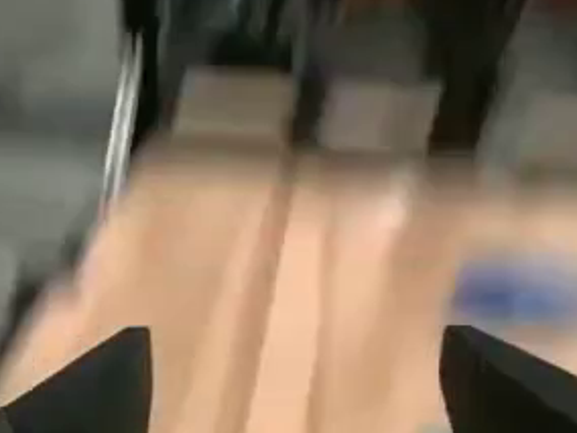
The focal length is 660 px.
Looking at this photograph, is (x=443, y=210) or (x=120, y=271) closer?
(x=120, y=271)

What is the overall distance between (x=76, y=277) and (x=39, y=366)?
0.364 feet

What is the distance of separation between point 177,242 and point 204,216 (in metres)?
0.057

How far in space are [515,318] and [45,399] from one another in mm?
533

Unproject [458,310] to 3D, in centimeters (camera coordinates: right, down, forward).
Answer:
(14.0, 7.9, 56.1)

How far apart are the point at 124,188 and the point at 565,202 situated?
0.483 meters

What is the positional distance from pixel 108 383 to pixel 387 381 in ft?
1.380

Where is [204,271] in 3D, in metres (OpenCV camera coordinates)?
(-0.075, 0.049, 0.573)

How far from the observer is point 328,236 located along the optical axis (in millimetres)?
643

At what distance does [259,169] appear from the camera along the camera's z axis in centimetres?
75.7

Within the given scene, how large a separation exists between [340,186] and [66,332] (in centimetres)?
36.0

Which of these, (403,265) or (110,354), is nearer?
(110,354)

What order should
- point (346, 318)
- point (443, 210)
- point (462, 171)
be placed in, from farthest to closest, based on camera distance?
point (462, 171) > point (443, 210) > point (346, 318)

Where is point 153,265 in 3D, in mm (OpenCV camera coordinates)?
(-121, 44, 574)

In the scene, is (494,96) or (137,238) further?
(494,96)

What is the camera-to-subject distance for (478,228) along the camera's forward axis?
68.2 centimetres

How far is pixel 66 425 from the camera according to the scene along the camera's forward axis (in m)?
0.067

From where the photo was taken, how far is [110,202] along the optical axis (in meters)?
0.663

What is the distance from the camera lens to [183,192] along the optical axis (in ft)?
2.276

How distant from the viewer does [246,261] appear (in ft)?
1.952

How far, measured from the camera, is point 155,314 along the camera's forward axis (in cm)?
51.6

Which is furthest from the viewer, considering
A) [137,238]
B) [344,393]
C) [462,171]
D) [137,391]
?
[462,171]

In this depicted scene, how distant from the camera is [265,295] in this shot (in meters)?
0.552
